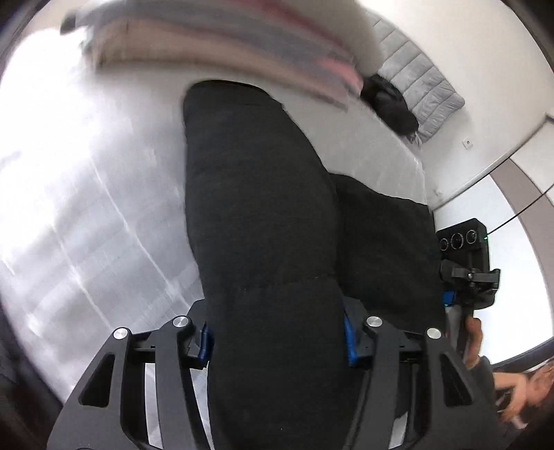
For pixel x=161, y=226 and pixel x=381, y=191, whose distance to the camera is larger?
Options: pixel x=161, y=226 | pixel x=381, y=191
pixel x=381, y=191
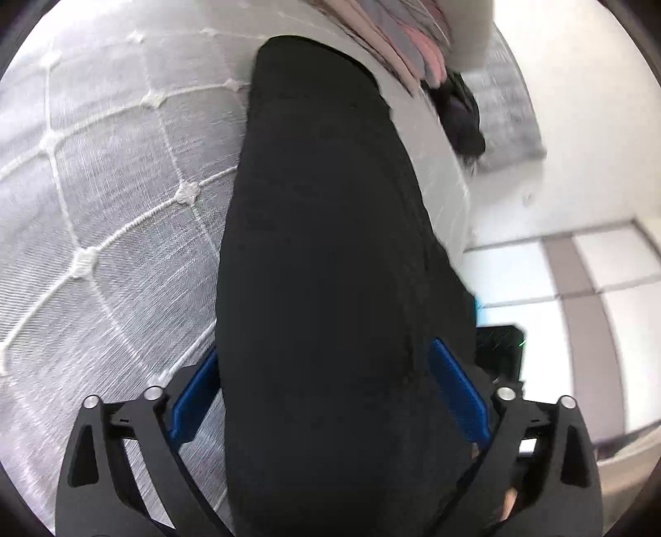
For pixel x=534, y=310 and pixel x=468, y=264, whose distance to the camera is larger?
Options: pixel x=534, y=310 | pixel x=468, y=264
pixel x=468, y=264
